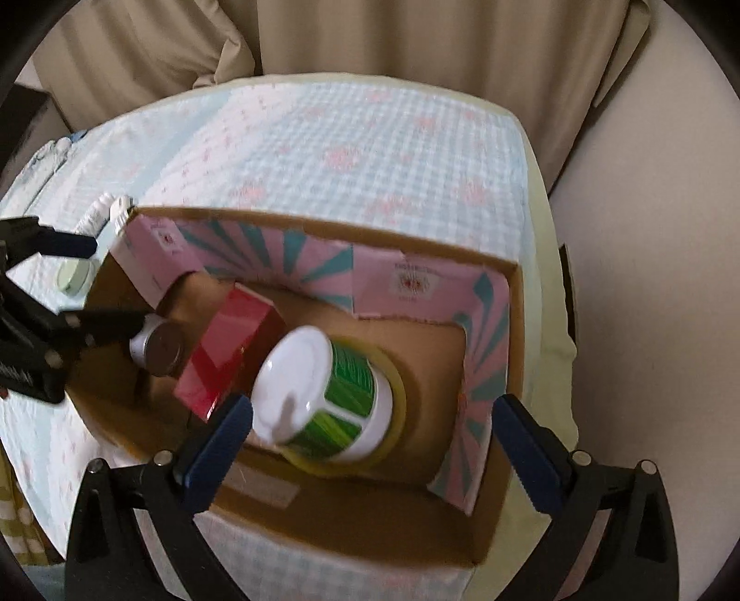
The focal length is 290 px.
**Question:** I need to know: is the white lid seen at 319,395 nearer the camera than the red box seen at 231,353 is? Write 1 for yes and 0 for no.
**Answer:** 1

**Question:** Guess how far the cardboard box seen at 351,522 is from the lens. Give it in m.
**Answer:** 0.123 metres.

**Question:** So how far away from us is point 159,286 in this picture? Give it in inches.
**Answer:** Around 8.9 inches.

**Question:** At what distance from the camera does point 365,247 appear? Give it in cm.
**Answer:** It's 16.3 centimetres away.

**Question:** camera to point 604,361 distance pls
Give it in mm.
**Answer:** Depth: 323 millimetres.

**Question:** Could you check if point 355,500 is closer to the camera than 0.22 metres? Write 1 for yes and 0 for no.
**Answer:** 1

